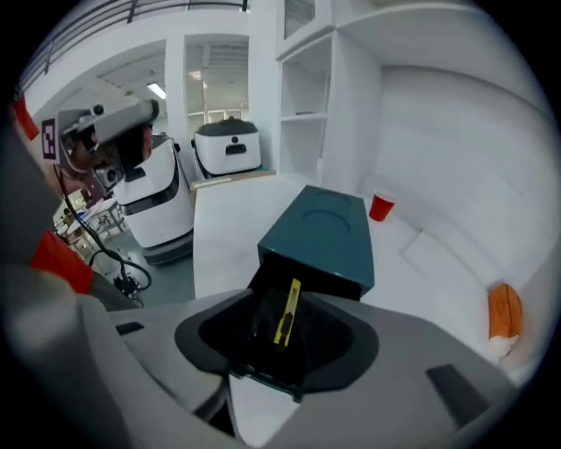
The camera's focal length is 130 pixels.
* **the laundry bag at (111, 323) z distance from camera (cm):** not in this picture
* **more distant: the spot at pixel (237, 107) or the box at (323, 232):** spot at pixel (237, 107)
* **the spot at pixel (202, 110) distance from viewpoint (cm):** 345.2
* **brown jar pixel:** brown jar not found
